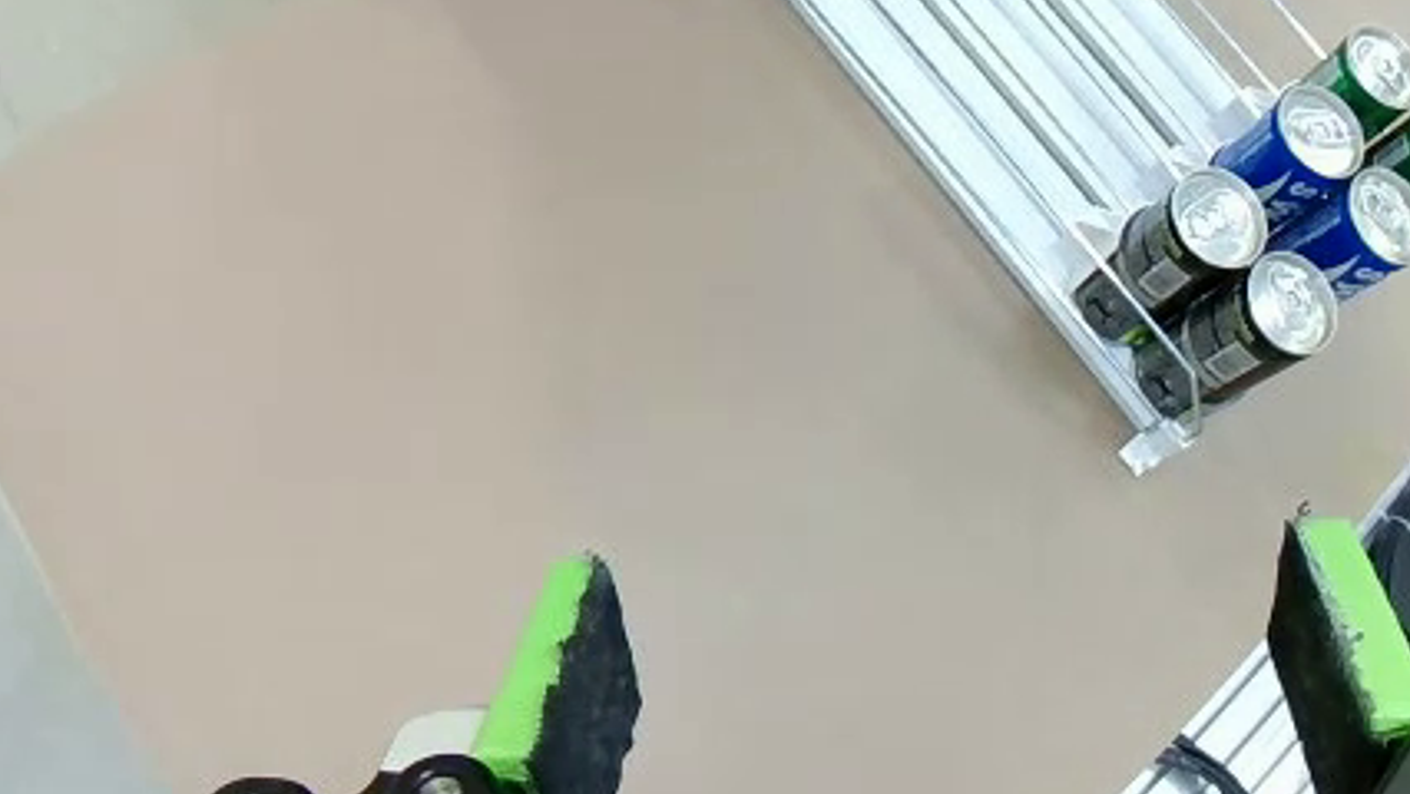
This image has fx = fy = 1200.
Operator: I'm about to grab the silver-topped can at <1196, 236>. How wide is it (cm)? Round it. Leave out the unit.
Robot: 5
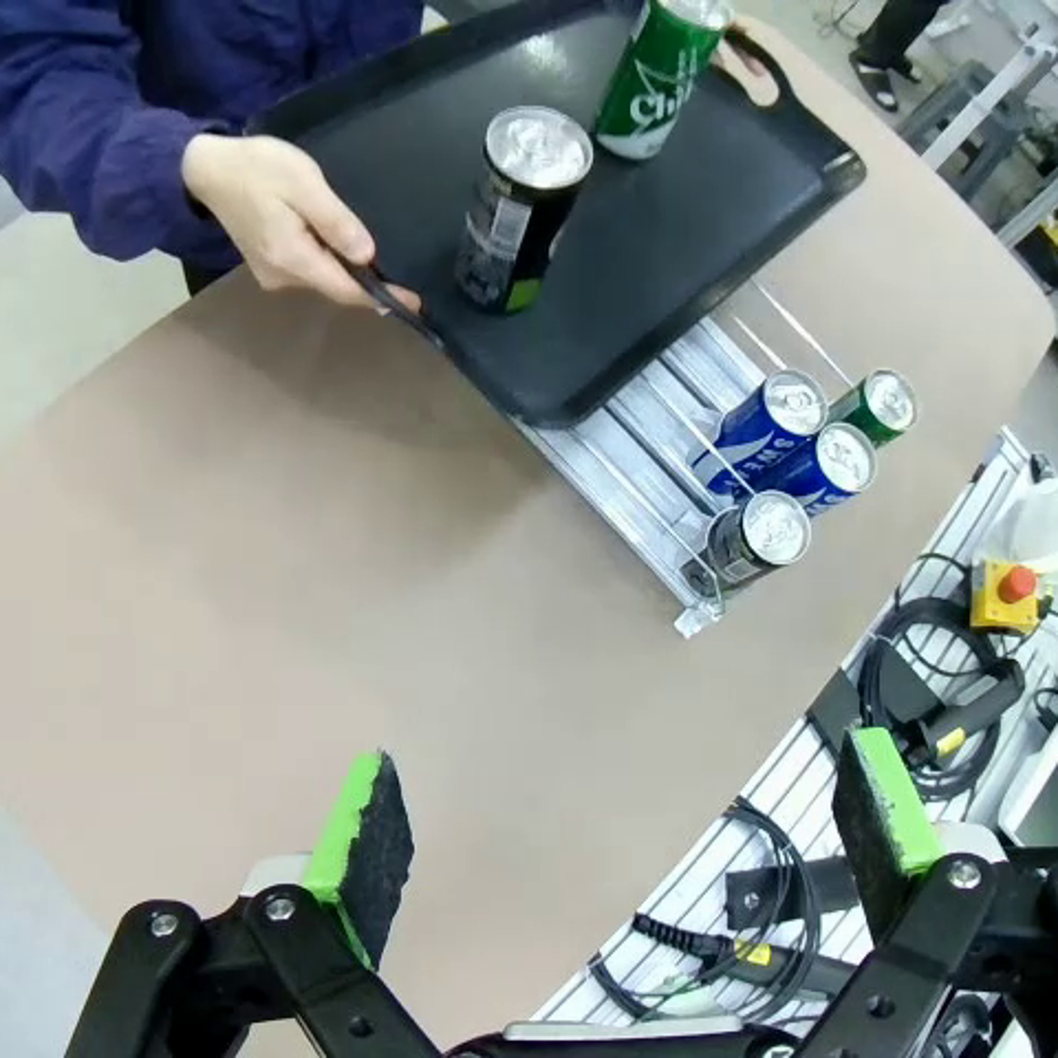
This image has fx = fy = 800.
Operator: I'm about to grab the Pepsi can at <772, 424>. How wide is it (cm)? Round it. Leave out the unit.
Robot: 5
